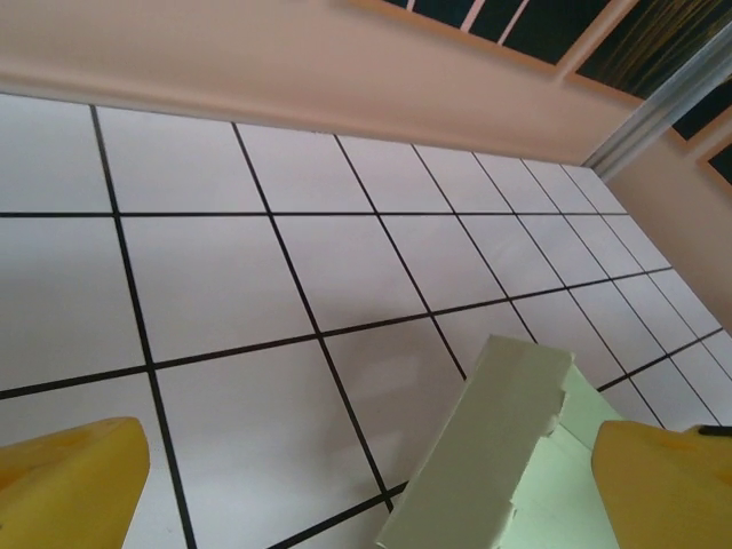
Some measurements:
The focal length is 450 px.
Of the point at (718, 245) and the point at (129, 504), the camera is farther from the point at (718, 245).
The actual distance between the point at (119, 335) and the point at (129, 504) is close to 160 millimetres.
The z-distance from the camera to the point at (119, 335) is 228 millimetres.
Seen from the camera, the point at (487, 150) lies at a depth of 597 millimetres.
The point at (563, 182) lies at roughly 633 millimetres from the camera.
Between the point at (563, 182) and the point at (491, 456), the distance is 555 millimetres.
